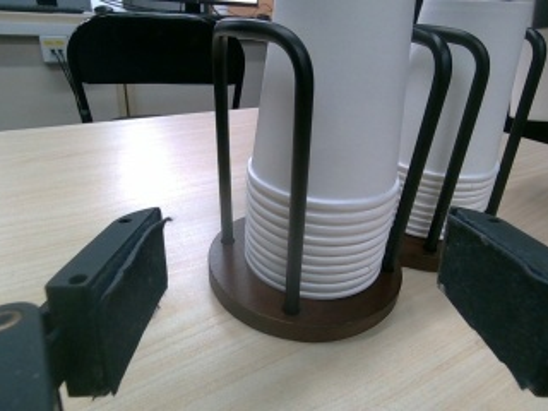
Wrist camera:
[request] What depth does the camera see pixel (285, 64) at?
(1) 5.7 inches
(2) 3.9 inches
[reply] 1
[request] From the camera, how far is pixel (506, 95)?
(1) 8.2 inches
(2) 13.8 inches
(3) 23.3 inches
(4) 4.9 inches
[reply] 1
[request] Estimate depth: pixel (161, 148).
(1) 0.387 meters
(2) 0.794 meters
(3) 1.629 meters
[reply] 1
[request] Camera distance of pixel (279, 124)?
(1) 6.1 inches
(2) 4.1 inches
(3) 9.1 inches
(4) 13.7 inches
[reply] 1
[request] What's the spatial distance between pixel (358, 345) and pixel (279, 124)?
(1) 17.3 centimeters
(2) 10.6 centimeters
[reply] 2
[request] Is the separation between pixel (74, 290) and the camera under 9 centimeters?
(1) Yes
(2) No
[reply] 1
